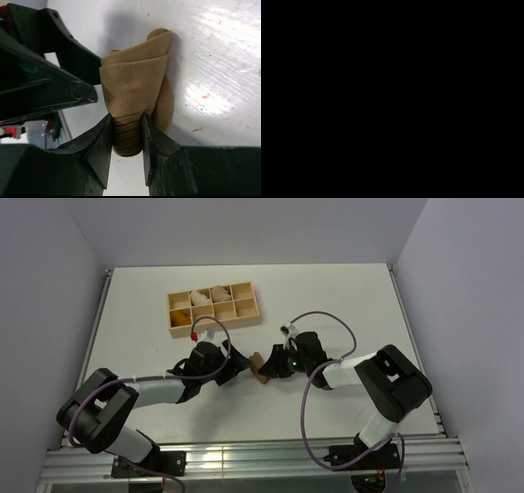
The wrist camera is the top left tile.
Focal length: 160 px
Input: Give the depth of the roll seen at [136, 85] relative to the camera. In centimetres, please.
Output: Around 12.8 centimetres
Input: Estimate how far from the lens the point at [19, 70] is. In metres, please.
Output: Around 0.121 metres
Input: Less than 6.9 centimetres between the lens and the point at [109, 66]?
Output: Nope
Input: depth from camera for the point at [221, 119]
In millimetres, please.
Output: Around 113 millimetres
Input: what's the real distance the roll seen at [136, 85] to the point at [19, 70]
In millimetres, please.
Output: Around 91 millimetres
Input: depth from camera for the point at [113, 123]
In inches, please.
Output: Around 5.3 inches
